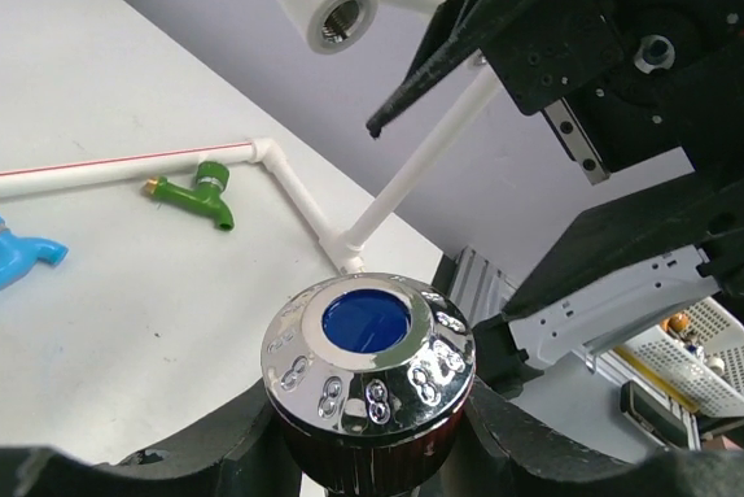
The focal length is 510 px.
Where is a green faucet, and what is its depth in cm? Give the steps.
Position in the image: (202, 199)
Edge pixels: (187, 210), (210, 161)
Size in the image = sqrt((210 - 187)**2 + (210 - 161)**2) = 54 px
Real size ~ 6.9 cm
Depth = focal length * real size / size in the image = 510 * 6.9 / 54 = 65.2 cm
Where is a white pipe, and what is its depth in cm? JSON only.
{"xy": [485, 84], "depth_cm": 46.2}
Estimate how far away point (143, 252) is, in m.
0.549
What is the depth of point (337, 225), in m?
0.743
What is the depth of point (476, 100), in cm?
47.7
